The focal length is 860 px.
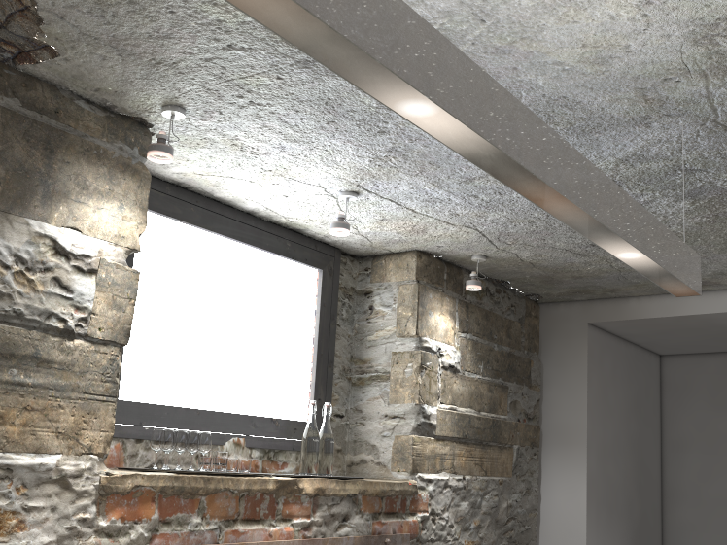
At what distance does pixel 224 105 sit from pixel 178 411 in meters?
1.24

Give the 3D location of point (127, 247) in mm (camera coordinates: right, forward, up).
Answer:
(-722, 2697, 76)

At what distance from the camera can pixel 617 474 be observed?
5.13 metres

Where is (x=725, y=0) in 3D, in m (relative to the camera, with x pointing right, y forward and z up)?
(0.79, 1.86, 0.59)

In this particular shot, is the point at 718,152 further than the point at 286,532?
No

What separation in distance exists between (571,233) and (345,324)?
1168 mm

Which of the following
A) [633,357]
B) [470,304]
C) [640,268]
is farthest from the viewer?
[633,357]

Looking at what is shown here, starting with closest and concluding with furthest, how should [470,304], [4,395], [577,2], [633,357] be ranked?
[577,2]
[4,395]
[470,304]
[633,357]

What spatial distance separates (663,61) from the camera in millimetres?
2152

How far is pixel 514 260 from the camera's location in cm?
419

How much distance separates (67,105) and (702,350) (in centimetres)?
456

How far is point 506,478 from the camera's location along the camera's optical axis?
180 inches

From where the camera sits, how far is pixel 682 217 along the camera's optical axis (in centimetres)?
335

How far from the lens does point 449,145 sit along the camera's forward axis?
140cm

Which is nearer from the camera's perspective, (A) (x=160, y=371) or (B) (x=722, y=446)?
(A) (x=160, y=371)

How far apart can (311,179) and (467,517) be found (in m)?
1.96

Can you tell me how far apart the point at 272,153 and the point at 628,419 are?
3382mm

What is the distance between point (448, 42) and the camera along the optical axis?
129 centimetres

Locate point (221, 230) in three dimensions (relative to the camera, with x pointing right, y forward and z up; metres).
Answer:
(-0.57, 3.53, 0.17)

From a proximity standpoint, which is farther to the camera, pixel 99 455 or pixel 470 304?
pixel 470 304

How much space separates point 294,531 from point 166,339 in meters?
0.86

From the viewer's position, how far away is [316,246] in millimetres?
4012

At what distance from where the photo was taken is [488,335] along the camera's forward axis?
4.53 metres
